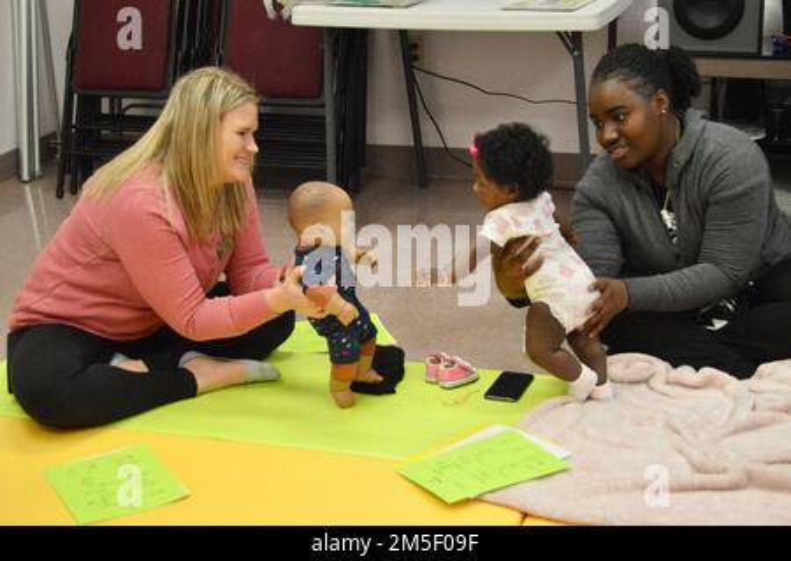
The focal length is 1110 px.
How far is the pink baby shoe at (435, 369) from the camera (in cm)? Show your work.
Edge pixels: (440, 351), (427, 382)
Real size parallel to the image plane ~ 6.9 cm
Size in pixels = sqrt((440 - 427)**2 + (382 - 351)**2) = 34 px
Depth = focal length * real size / size in pixels = 1110 * 6.9 / 34 = 225.3 cm
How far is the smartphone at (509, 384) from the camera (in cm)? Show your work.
Edge pixels: (484, 397), (534, 376)
Real size parallel to the image plane ~ 11.0 cm
Size in pixels = sqrt((534 - 484)**2 + (397 - 376)**2) = 54 px
Depth = focal length * real size / size in pixels = 1110 * 11.0 / 54 = 226.1 cm
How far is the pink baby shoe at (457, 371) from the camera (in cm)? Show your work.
Edge pixels: (436, 373), (478, 373)
Real size parallel to the image plane ~ 8.6 cm
Size in pixels = 478 - 436 = 42 px
Depth = focal length * real size / size in pixels = 1110 * 8.6 / 42 = 227.3 cm
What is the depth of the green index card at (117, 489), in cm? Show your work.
Edge pixels: (60, 499), (170, 470)
Real size parallel to the image plane ~ 19.3 cm
Size in pixels = sqrt((170 - 60)**2 + (499 - 470)**2) = 114 px
Depth = focal length * real size / size in pixels = 1110 * 19.3 / 114 = 187.9 cm
